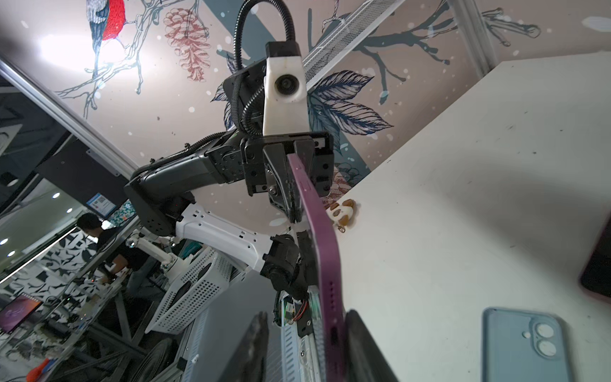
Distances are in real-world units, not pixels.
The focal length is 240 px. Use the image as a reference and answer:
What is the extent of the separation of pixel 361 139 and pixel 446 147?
264mm

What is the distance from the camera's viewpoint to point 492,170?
0.46 m

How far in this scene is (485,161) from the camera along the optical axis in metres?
0.49

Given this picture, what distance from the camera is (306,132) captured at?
0.25 metres

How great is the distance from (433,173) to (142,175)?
61.3 centimetres

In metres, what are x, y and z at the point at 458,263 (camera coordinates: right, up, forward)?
(0.249, -0.110, 0.391)

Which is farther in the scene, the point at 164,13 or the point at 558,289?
the point at 164,13

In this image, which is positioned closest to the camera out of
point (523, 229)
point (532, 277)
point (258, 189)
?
point (258, 189)

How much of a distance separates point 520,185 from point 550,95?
0.787 feet

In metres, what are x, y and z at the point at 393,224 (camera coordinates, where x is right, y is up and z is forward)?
(0.201, -0.071, 0.543)

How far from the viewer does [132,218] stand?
0.85m

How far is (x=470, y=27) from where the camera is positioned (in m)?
0.68

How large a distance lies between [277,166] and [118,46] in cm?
69.8

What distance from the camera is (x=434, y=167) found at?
1.892ft

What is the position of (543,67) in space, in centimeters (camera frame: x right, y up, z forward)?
(56.3, 27.4, 55.5)

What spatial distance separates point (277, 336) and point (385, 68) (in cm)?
74.6

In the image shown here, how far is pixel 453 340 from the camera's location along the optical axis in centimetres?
32.7

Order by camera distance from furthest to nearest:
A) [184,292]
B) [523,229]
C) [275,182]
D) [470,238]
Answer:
[184,292] > [470,238] > [523,229] > [275,182]

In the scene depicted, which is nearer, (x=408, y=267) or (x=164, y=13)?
(x=408, y=267)

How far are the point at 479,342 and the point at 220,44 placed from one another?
0.80m

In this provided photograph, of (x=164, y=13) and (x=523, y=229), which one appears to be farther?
(x=164, y=13)

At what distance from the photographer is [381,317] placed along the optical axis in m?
0.42

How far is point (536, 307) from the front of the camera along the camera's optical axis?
294mm
